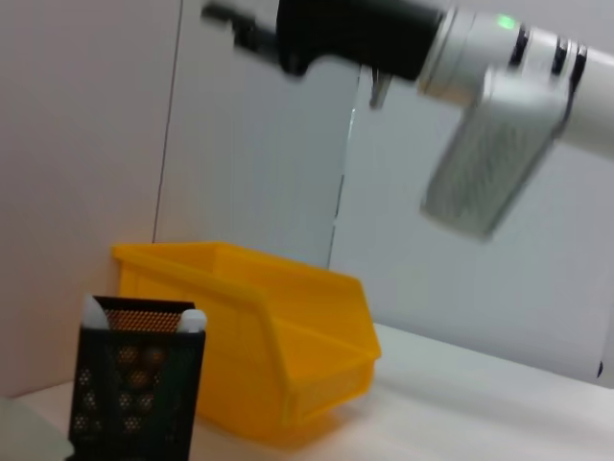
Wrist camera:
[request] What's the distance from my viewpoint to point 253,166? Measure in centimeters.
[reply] Maybe 70.7 centimeters.
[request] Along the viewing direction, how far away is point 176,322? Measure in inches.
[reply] About 16.3 inches from the camera.
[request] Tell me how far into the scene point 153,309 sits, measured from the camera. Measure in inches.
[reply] The depth is 16.1 inches.
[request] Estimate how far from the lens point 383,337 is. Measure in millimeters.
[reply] 822 millimeters.
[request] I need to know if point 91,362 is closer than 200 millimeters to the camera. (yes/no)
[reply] no
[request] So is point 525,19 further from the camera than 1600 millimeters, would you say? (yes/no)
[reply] no
